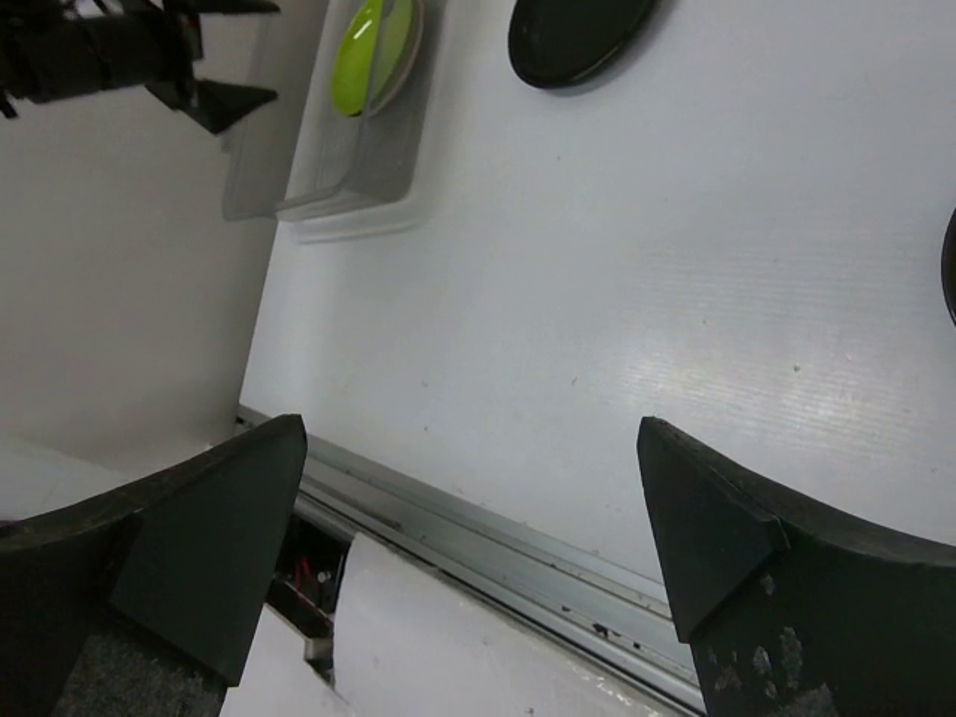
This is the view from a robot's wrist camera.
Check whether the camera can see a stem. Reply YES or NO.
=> NO
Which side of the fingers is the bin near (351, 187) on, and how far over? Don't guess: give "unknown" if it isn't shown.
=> 13 cm left
